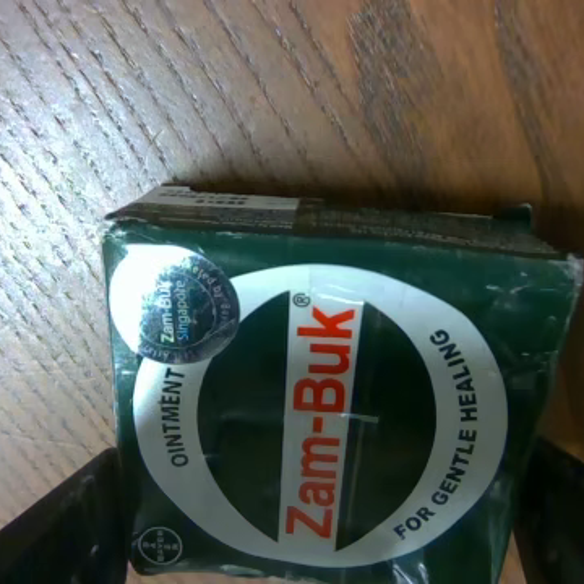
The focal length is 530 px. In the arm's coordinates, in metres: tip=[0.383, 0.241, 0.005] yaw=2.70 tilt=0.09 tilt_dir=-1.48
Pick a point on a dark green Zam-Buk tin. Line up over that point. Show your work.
Dark green Zam-Buk tin: pixel (336, 334)
Going straight down, the gripper lands at: (300, 483)
Gap right in the image ~ 0.005 m
Gap up in the image ~ 0.036 m
Image right, in the arm's axes = (cos(yaw), sin(yaw)) = (cos(2.70), sin(2.70)) = (-0.904, 0.427)
Image up, in the arm's axes = (-sin(yaw), cos(yaw)) = (-0.427, -0.904)
Move = gap right * image right + gap up * image up = 0.005 * (-0.904, 0.427) + 0.036 * (-0.427, -0.904) = (-0.020, -0.030) m
Target = tip + move = (0.383, 0.241) + (-0.020, -0.030) = (0.363, 0.211) m
Length of the move = sqrt((-0.020)**2 + (-0.030)**2) = 0.036 m
Already lined up (within 0.02 m)? 0.036 >= 0.02, so no
